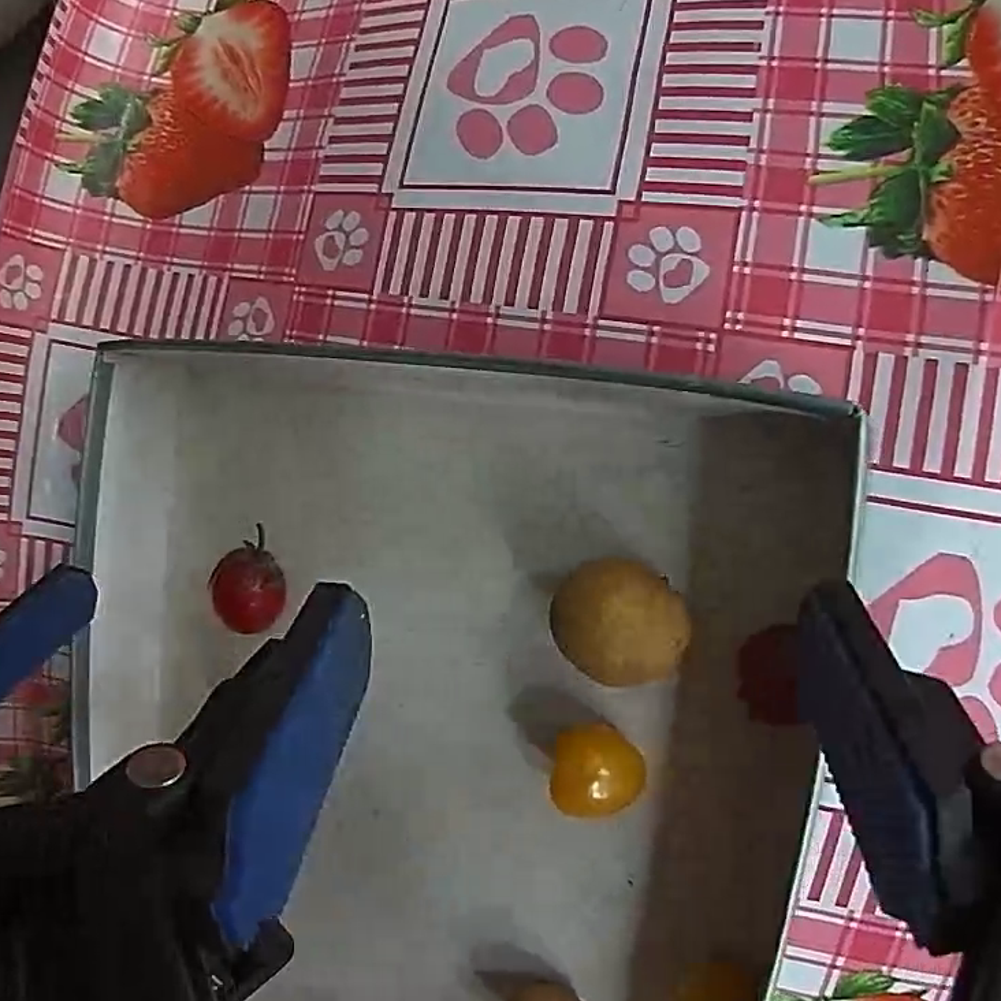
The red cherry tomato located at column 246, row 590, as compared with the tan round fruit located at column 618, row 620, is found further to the left in the image.
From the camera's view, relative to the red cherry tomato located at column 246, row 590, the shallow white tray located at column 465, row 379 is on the right.
